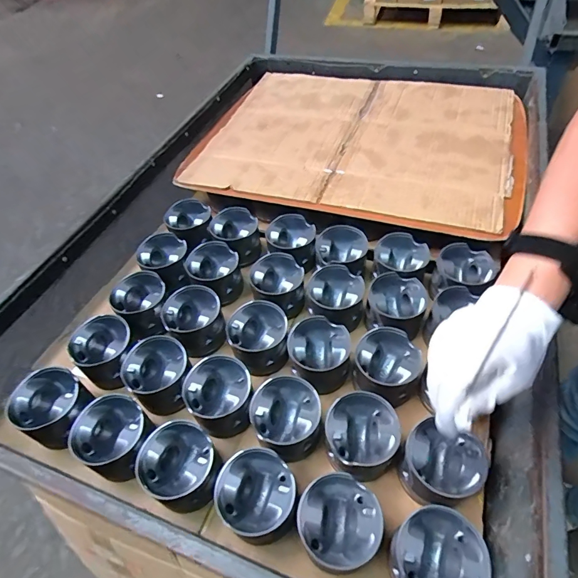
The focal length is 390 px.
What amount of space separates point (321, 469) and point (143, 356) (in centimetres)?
28.7

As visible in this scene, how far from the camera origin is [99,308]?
698 mm

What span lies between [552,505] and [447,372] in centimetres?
15.7

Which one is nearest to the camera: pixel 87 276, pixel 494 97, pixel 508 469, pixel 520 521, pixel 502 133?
pixel 520 521

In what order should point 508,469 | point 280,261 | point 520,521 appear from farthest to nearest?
1. point 280,261
2. point 508,469
3. point 520,521

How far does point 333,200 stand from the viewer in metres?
0.719

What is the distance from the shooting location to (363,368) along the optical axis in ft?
1.771

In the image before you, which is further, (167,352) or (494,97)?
(494,97)

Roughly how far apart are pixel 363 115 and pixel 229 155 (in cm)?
31.8

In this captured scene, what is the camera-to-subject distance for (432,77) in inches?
38.17

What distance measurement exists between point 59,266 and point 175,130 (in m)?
0.395

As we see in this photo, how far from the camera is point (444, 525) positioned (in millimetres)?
435

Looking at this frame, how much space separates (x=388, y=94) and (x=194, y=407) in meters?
0.831

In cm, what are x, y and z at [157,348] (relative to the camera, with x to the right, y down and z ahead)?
(-19.3, 8.7, 57.7)

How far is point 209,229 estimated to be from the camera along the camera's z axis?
28.58 inches

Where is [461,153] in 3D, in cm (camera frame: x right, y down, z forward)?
(33.3, -26.2, 76.2)

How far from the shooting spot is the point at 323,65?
103.9 centimetres

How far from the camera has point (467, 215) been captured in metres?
0.670

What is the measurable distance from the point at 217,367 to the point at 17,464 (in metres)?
0.244

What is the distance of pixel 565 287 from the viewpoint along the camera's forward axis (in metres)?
0.343

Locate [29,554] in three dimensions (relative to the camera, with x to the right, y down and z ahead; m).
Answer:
(-0.638, 0.653, 0.972)

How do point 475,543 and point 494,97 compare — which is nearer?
point 475,543

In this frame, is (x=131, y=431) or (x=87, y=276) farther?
(x=87, y=276)
